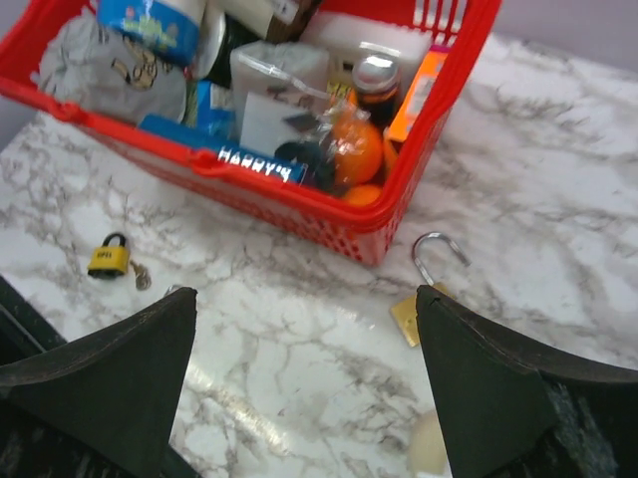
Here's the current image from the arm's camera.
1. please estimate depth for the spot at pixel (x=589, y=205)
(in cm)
That's 45.7 centimetres.
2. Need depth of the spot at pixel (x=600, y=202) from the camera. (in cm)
About 45.6 centimetres from the camera.
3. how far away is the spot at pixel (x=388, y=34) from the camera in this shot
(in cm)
About 46.0 centimetres from the camera.
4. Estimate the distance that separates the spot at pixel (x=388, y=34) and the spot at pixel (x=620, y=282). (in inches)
Approximately 15.1 inches.
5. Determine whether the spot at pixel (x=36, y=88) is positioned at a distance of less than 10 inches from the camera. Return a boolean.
False
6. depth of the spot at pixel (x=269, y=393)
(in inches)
That's 18.0 inches.
